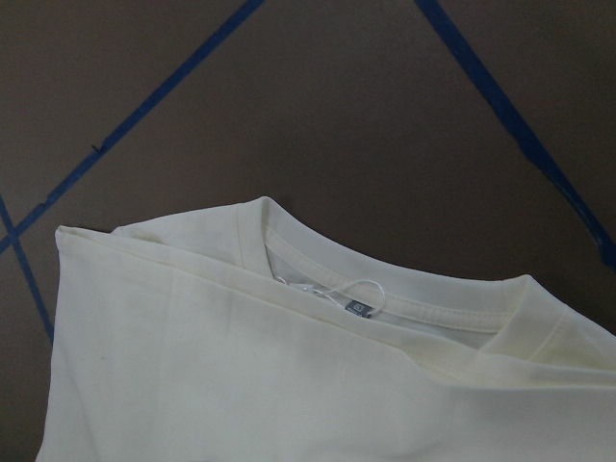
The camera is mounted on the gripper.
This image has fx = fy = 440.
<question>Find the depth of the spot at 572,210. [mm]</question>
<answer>It's about 234 millimetres away.</answer>
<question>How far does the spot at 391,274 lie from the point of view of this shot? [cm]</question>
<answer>Roughly 27 centimetres.</answer>
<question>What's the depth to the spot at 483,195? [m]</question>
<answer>Estimated at 0.25 metres.</answer>
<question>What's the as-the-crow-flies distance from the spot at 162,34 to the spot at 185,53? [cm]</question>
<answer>Around 3 centimetres, point to point.</answer>
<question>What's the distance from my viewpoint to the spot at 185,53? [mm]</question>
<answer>Its depth is about 336 millimetres.</answer>
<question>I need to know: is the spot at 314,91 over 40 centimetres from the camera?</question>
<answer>no</answer>
